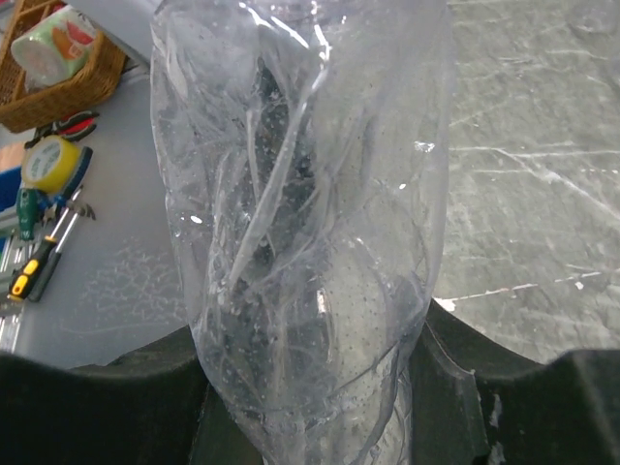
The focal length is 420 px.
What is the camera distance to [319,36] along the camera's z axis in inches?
3.24

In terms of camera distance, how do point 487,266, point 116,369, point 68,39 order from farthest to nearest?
point 68,39
point 487,266
point 116,369

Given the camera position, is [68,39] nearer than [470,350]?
No

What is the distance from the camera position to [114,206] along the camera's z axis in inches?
27.32

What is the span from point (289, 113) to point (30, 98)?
0.904 meters

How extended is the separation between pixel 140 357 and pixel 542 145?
1.569ft

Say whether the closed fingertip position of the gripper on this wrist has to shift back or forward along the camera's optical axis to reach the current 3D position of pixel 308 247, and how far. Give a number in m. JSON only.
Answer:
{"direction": "back", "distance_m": 0.062}

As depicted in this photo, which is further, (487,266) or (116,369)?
(487,266)

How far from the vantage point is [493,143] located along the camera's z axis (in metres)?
0.468

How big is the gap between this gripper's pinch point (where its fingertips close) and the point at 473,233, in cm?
33.5

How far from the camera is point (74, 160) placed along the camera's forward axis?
0.750 metres

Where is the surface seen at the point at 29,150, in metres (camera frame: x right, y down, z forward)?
(-0.487, -0.143, 0.785)

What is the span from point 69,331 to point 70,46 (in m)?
0.479

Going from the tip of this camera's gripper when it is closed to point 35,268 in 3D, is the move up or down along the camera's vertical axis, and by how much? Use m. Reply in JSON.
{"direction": "down", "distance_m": 0.037}

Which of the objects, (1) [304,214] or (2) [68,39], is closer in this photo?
(1) [304,214]

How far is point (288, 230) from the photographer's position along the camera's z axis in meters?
0.086

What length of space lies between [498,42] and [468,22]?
5.7cm

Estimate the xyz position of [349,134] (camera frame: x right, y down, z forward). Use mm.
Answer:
(8, -21, 87)

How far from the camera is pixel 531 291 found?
0.394 meters

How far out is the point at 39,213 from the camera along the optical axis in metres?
0.741

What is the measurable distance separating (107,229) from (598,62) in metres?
0.711

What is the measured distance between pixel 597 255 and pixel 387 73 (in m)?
0.397

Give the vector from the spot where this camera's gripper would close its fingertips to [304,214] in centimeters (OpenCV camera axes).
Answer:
(-1.2, -2.2, -6.3)

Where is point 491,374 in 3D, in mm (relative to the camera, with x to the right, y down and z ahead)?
(28, 22, 62)

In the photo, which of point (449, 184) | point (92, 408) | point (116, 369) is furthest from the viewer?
point (449, 184)

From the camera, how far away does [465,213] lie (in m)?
0.452

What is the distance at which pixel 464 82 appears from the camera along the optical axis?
515 mm
